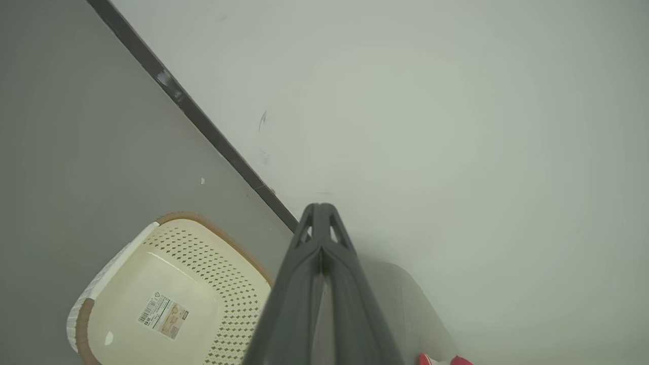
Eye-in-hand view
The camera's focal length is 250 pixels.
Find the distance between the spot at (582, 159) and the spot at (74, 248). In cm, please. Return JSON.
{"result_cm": 94.9}
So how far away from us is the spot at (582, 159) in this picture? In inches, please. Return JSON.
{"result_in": 18.9}
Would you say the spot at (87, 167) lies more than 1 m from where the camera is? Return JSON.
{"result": false}
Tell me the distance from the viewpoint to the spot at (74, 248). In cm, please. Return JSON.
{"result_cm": 36.5}
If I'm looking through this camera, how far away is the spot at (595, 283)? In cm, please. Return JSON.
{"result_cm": 69.5}
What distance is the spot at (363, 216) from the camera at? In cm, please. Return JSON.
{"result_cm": 75.0}
